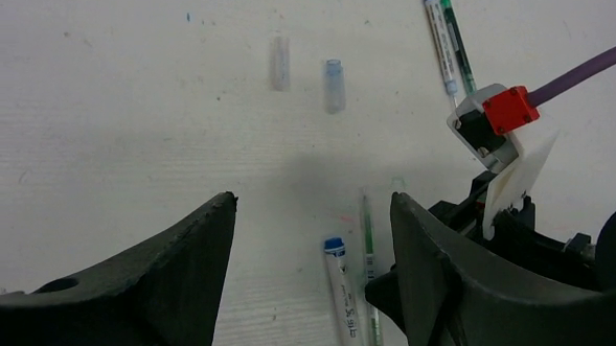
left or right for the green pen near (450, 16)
right
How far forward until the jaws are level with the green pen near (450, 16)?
11.3 inches
